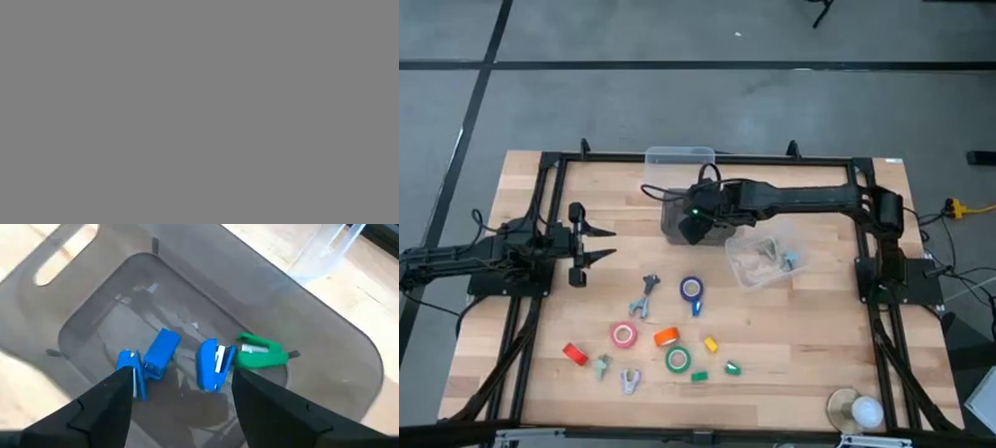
**Along the approach direction, how far is the grey bin at (x=33, y=280) past the fingertips, in inches? Return JSON.**
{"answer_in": 2.7}

**To center the grey bin at (x=33, y=280) on the gripper's axis, what sideways and vertical motion is required, in inches? Return JSON. Use signs: + is right and down.**
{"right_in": -3.6, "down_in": -1.2}

